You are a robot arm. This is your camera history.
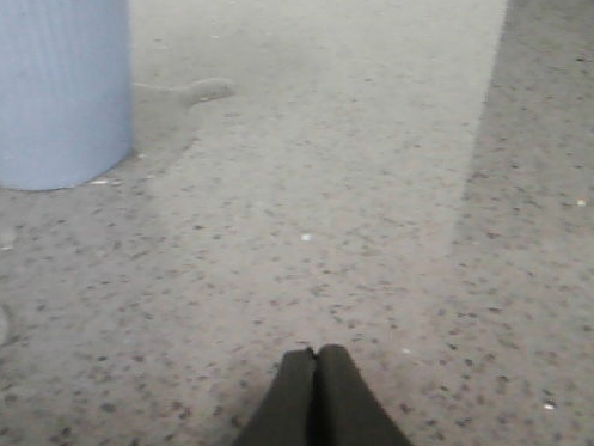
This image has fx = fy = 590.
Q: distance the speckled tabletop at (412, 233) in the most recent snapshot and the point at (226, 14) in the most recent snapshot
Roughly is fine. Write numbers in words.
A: two hundred seventeen millimetres
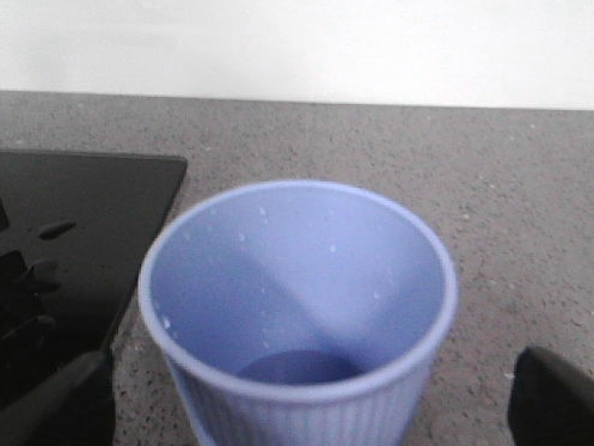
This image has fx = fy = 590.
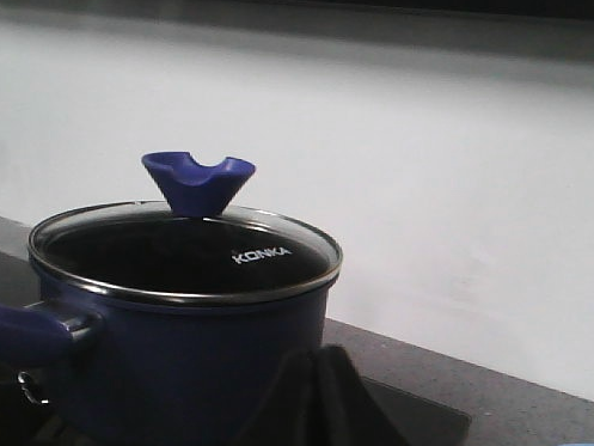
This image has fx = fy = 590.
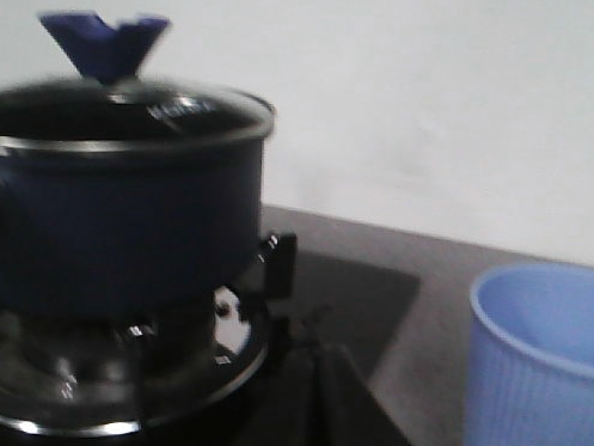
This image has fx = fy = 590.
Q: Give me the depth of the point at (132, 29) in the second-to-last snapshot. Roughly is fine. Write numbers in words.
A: six hundred forty-three millimetres
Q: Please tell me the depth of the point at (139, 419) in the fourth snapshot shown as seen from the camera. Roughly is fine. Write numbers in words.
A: two hundred ninety millimetres
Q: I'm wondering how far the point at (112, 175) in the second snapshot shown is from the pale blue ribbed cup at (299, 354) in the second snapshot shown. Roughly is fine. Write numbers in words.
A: two hundred fifteen millimetres
